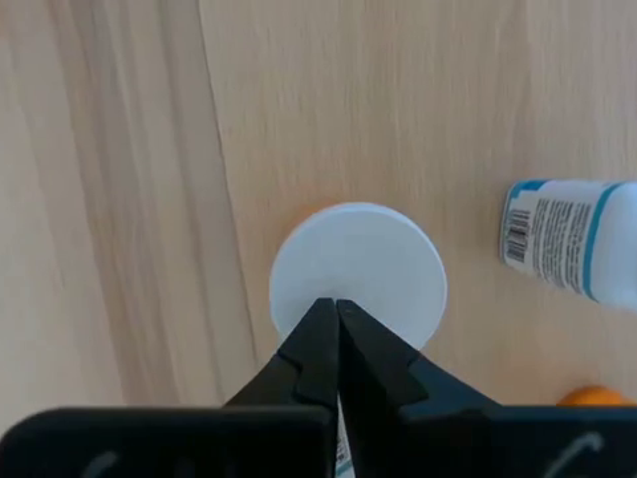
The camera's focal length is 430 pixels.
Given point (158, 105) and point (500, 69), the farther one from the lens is point (158, 105).
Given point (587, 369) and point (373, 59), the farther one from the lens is point (587, 369).
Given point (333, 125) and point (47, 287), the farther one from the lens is point (47, 287).
